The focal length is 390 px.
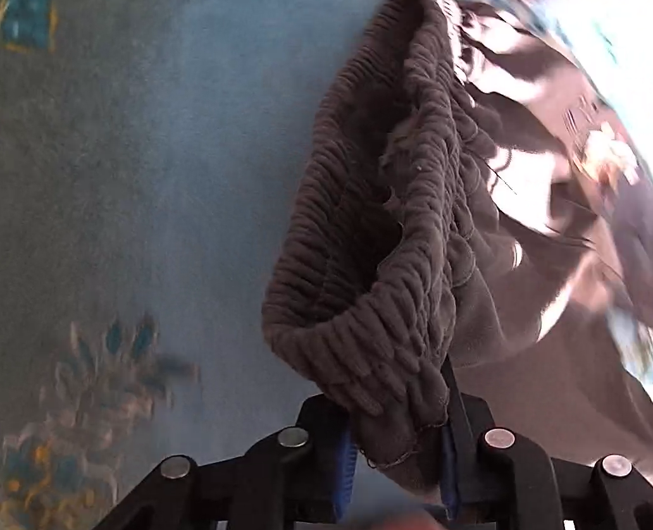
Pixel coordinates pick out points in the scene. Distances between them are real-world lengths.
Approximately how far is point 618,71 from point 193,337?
56.1 centimetres

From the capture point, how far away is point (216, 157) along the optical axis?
21.9cm

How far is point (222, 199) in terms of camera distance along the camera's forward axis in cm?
22.5

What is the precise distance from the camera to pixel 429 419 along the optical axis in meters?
0.09

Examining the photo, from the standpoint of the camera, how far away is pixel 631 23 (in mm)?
359

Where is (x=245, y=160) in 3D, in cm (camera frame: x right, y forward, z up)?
(-5.0, 22.5, 6.2)

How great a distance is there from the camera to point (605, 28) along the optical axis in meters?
0.33

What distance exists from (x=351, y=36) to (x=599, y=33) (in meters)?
0.36

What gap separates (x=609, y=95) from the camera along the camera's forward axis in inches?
13.78

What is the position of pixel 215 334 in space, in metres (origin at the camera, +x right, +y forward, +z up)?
(-0.070, 0.234, -0.043)

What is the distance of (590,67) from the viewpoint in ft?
1.08

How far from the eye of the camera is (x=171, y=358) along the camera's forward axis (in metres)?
0.23

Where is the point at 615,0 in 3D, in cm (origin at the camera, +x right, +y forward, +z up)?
(39.2, 33.8, 38.5)

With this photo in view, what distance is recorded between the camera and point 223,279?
23.2cm
